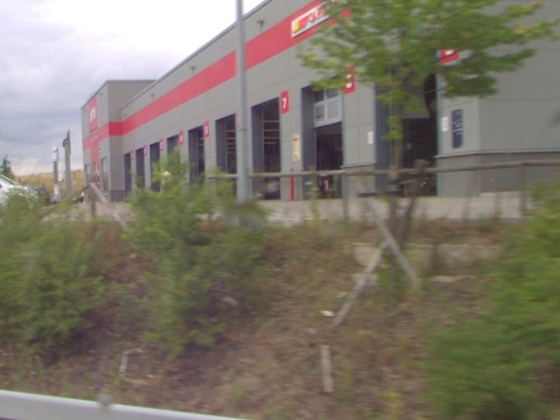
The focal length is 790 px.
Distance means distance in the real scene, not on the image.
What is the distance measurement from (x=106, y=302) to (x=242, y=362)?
2182mm

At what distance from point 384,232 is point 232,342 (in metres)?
2.32

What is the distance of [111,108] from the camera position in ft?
194

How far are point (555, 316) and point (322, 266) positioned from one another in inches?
139

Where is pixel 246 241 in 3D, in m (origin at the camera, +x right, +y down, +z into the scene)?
(-0.48, 0.42, 10.89)

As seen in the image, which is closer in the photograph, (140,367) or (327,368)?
(327,368)

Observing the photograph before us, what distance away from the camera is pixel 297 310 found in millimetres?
10381

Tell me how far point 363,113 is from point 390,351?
13.7 metres

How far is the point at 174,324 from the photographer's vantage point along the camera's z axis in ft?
34.0

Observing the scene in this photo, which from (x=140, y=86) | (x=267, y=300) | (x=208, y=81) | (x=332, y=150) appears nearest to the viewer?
(x=267, y=300)

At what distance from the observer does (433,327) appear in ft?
28.6

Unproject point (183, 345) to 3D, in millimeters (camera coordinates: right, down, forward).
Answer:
(-1281, 1719, 10300)

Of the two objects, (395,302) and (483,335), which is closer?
(483,335)

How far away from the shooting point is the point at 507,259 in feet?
29.3

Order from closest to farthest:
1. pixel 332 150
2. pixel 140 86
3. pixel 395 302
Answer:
pixel 395 302 < pixel 332 150 < pixel 140 86

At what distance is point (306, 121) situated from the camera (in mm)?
26327

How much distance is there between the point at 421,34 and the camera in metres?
9.02

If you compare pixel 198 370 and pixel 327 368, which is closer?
pixel 327 368

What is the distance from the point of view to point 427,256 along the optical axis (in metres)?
10.7

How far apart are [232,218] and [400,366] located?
10.4 feet

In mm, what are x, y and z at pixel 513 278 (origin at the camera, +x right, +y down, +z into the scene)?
(2394, 704, 8812)

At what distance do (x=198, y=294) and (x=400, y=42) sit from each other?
153 inches

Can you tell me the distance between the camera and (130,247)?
12.7 m
